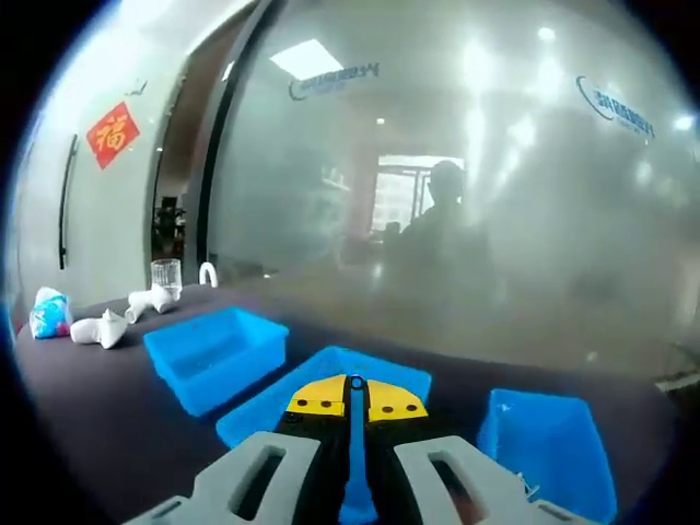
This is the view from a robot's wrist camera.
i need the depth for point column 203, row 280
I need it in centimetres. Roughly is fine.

57 centimetres.

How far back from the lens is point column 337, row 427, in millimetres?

68 millimetres.

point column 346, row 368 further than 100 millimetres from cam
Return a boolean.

True

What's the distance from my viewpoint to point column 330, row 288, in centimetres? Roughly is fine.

46 centimetres.

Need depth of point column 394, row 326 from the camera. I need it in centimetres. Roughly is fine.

41 centimetres.

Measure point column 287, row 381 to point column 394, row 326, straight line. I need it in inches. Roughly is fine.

10 inches.

